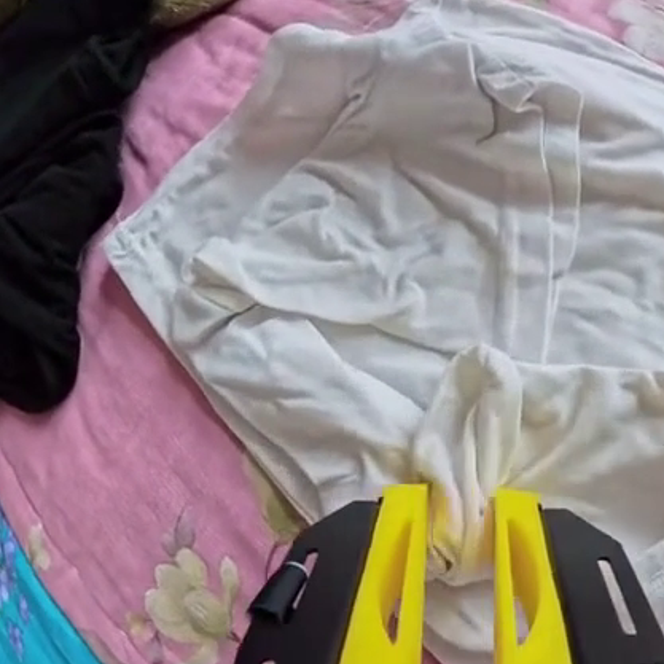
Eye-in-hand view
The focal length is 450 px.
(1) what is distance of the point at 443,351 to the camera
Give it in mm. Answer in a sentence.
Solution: The point at 443,351 sits 152 mm from the camera.
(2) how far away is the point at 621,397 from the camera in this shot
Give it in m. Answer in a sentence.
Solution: The point at 621,397 sits 0.128 m from the camera.
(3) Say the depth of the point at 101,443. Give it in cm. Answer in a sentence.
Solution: The range from the camera to the point at 101,443 is 20.3 cm.
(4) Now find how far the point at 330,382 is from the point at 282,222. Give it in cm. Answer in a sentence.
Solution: From the point at 282,222 to the point at 330,382 it is 7.4 cm.
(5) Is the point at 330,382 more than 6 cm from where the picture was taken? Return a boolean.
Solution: true
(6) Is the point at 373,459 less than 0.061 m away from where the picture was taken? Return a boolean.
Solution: false
